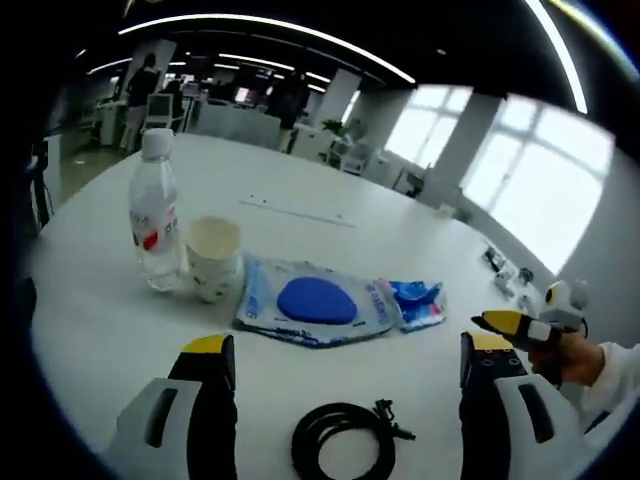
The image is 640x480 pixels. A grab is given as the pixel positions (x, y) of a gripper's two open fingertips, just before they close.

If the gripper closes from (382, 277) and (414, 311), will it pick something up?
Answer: Yes

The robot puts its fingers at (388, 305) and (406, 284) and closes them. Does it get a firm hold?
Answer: No

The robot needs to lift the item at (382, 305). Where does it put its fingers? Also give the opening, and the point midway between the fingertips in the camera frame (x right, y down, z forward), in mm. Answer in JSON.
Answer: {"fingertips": [[381, 276], [416, 311]], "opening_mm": 89, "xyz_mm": [99, 83, 353]}

